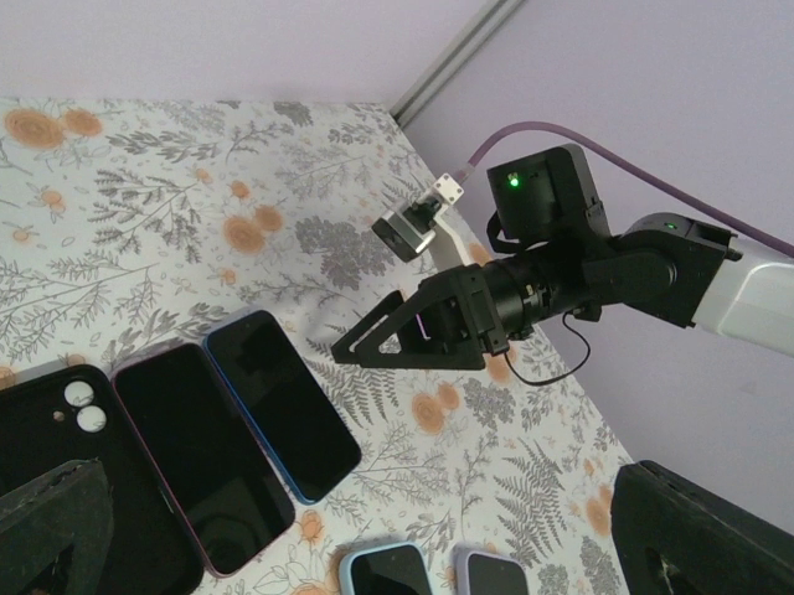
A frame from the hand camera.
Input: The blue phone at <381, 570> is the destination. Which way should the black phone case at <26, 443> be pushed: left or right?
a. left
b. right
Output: b. right
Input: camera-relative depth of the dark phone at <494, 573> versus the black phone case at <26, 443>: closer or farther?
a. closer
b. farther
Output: b. farther
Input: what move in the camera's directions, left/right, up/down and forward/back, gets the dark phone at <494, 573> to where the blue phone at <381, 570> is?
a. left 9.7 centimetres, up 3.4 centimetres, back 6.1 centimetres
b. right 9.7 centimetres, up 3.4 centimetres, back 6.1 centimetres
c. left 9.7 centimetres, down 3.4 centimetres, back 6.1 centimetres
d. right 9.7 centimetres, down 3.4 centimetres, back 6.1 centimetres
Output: a. left 9.7 centimetres, up 3.4 centimetres, back 6.1 centimetres
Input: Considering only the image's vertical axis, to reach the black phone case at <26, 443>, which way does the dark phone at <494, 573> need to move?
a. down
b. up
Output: b. up
